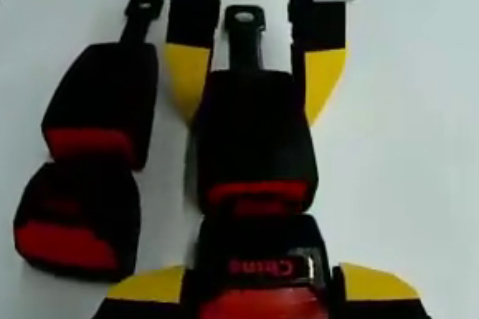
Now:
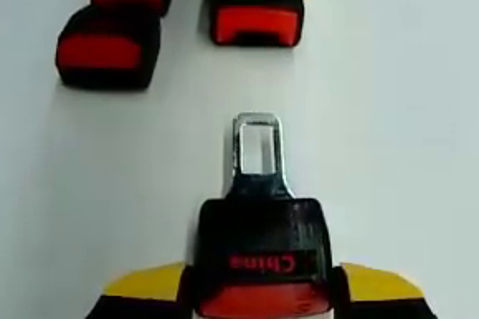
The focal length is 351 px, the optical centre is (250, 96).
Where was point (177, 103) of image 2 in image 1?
hidden
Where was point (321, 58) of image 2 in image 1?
[338, 216]
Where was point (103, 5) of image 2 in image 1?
[64, 160]
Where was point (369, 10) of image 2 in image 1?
[389, 135]
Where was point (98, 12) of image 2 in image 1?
[57, 178]
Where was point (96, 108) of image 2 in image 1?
[71, 294]
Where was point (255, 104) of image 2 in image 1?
hidden
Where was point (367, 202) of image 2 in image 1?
out of view
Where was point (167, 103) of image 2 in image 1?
hidden
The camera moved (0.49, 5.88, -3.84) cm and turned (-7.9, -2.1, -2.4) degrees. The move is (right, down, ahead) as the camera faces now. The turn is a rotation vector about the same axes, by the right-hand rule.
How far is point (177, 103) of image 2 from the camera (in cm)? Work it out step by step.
Same point in image 1: hidden, so can't triangulate
Depth by eye: about 17.6 cm
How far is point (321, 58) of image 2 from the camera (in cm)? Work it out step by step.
Same point in image 1: (338, 216)
Lens distortion: too large to triangulate
Depth by eye: about 19.9 cm
